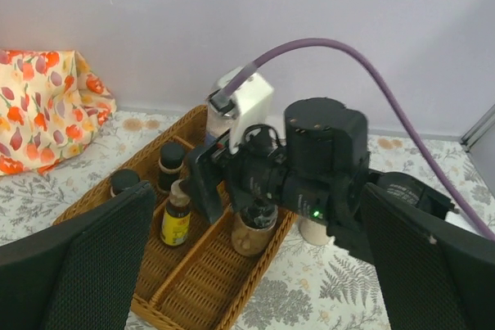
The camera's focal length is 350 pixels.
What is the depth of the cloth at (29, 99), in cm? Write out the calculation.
Real span: about 20.8 cm
Edge pixels: (25, 50), (37, 171)
Apparent span = sqrt((37 - 25)^2 + (171 - 50)^2) = 122 px
Depth = focal length * real span / apparent span = 350 * 20.8 / 122 = 59.7 cm
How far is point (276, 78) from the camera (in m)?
0.780
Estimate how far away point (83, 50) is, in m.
0.670
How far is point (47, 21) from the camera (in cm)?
61.7
